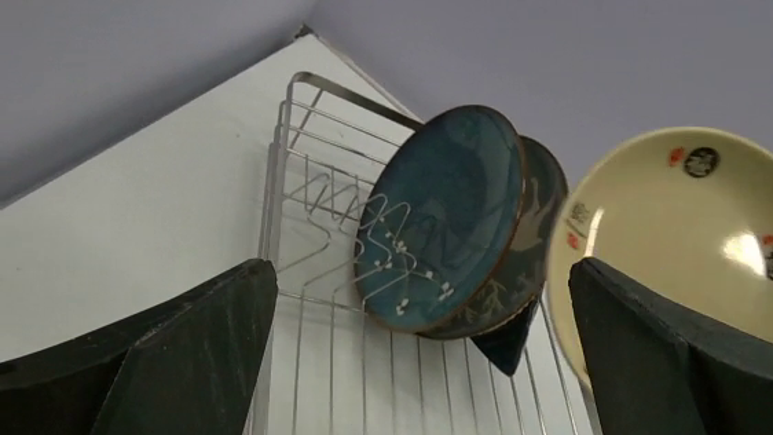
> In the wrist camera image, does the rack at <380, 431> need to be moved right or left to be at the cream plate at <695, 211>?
Right.
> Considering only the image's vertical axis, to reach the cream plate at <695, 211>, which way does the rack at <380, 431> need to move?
Up.
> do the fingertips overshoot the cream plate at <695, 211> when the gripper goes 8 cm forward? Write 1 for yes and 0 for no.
0
